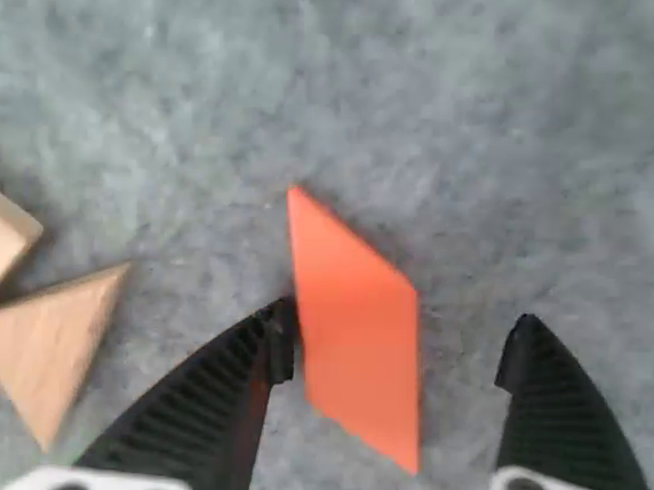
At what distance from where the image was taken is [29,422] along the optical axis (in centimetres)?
11.3

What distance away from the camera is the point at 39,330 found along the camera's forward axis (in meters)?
0.106

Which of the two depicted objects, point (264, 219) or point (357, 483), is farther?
point (357, 483)

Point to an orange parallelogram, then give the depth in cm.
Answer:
[357,327], 11.7 cm

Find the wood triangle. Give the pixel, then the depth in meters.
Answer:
[42, 344], 0.107 meters

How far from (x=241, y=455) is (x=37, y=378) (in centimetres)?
5.0

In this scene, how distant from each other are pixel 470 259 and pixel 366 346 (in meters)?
0.032

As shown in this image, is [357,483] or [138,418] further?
[357,483]

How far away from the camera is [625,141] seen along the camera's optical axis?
0.396 ft

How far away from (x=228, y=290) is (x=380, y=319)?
3.5 cm

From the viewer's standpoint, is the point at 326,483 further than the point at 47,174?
Yes

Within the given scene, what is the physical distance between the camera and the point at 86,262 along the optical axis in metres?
0.112

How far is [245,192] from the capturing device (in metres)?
0.112

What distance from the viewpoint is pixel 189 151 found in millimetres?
108

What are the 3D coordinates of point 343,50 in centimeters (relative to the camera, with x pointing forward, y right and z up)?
(10.7, 0.3, 4.0)

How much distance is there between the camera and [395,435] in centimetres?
12.6

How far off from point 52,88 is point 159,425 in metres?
0.068

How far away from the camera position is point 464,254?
12.4cm

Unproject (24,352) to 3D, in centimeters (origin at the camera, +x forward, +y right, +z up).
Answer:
(10.7, -6.2, -2.2)
